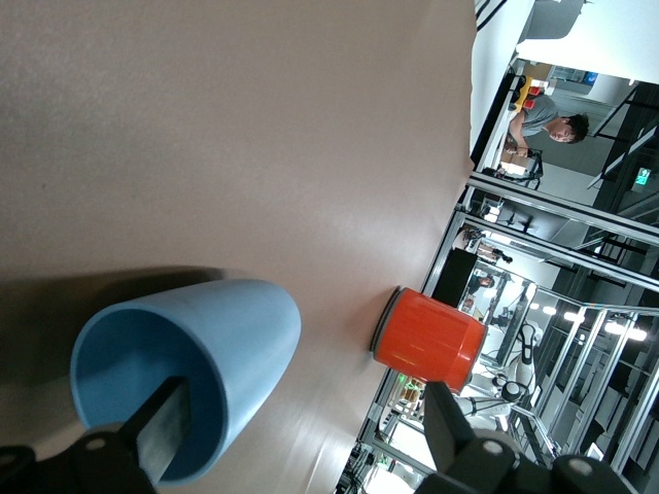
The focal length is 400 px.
Operator: So how far away from us is the cup at (221, 334) in this picture?
Robot: around 6.5in
Operator: Depth estimate for the spot at pixel (318, 27), please.
Robot: around 9.5in
Operator: i need the depth for the spot at pixel (59, 377)
Robot: around 6.5in
